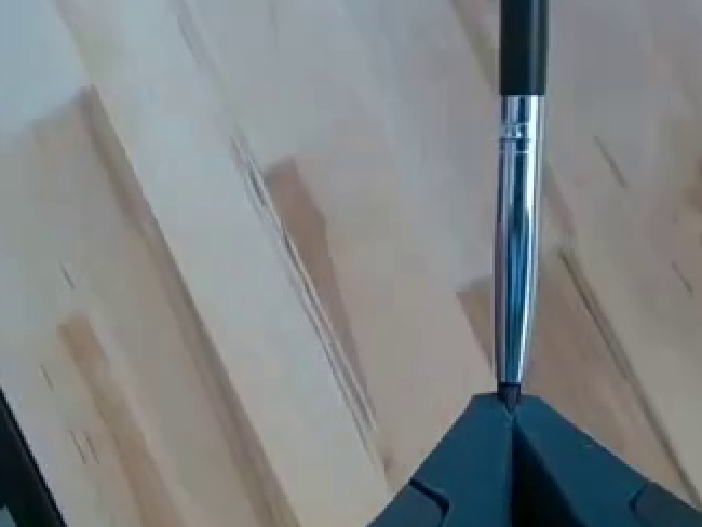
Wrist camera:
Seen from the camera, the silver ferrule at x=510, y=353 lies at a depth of 10.0 centimeters.
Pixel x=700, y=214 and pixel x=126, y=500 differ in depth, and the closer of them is pixel x=700, y=214.
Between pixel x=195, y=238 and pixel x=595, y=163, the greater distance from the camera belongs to pixel x=195, y=238.
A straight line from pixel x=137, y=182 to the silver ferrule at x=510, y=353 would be 19.7 centimeters long.
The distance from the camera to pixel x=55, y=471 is 29.0 centimeters.
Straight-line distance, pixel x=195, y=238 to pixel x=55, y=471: 11.4 centimeters.
